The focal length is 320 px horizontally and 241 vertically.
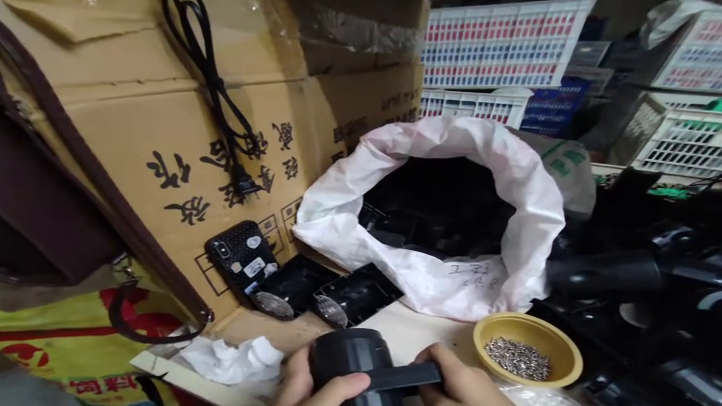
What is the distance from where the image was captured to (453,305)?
1.348ft

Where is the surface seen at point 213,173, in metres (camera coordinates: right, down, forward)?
(-0.148, -0.038, 0.329)

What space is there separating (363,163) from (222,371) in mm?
374

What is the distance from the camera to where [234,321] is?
1.241ft

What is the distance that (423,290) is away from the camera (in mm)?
442

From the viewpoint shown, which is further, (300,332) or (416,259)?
(416,259)

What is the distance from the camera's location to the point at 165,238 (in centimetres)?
29.4

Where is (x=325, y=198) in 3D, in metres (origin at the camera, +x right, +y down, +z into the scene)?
(-0.053, -0.008, 0.475)

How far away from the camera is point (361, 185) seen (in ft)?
1.55

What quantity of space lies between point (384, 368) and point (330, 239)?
0.838ft

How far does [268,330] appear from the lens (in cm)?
36.7

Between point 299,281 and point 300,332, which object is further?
point 299,281

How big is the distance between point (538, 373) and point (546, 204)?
24.9 cm

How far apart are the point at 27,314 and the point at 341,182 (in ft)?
1.72

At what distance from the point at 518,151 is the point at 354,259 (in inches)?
10.70

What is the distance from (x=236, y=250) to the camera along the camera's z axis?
0.36 m

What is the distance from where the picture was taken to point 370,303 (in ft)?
1.34

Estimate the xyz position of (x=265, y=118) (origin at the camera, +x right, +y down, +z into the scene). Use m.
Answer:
(-0.107, -0.123, 0.380)

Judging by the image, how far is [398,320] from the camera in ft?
1.30

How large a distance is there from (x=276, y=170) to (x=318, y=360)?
0.975 ft
